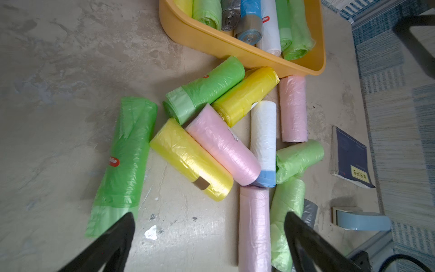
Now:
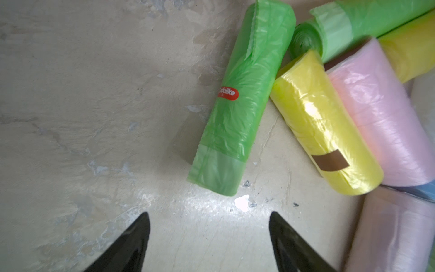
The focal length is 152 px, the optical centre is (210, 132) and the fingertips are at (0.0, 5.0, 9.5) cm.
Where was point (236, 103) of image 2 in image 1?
[118, 168]
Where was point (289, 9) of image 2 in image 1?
[147, 100]
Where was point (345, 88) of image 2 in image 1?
[198, 136]
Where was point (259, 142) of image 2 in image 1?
[156, 182]
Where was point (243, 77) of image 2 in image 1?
[121, 149]
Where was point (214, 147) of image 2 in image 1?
[105, 204]
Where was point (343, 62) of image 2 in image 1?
[192, 122]
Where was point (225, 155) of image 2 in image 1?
[114, 208]
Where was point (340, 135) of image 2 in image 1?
[199, 167]
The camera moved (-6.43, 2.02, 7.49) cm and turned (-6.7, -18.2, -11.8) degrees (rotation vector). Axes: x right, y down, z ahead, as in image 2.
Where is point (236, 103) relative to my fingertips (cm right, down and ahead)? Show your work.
Match in image 1: (118, 168)
Lens distortion: small
With the camera's turn undone = (118, 168) rotated by (6.7, 18.2, 11.8) degrees = (173, 134)
Parallax in x = 173 - 236 = -63 px
Pixels from centre = 173 - 210 = -37 px
Depth = (focal length * move right - pixels from centre * move ahead) / parallax = (152 * (-6.43) - (-37) * 7.49) / (-63) = (-977.36 - (-277.13)) / (-63) = -700.23 / (-63) = 11.1 cm
Right of the camera = (x - centre x) * depth / focal length = (236 - 210) * 11.1 / 152 = 1.9 cm
Down from the camera = (y - centre y) * depth / focal length = (103 - 132) * 11.1 / 152 = -2.1 cm
Offset = (right, down, depth) - fingertips = (1.9, -2.1, 11.1) - (0.0, 5.0, 9.5) = (1.9, -7.1, 1.6) cm
Between the fingers? no
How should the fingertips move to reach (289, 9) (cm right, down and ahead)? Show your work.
Match in image 1: (147, 100)
Lens distortion: small
With the camera's turn undone = (147, 100) rotated by (6.7, 18.2, 11.8) degrees = (206, 77)
Parallax in x = 206 - 289 = -83 px
Pixels from centre = 206 - 210 = -4 px
Depth = (focal length * move right - pixels from centre * move ahead) / parallax = (152 * (-6.43) - (-4) * 7.49) / (-83) = (-977.36 - (-29.96)) / (-83) = -947.4 / (-83) = 11.4 cm
Right of the camera ~ 6.0 cm
Down from the camera ~ -8.6 cm
Offset = (right, down, depth) - fingertips = (6.0, -8.6, 11.4) - (0.0, 5.0, 9.5) = (6.0, -13.6, 1.9) cm
Between the fingers? no
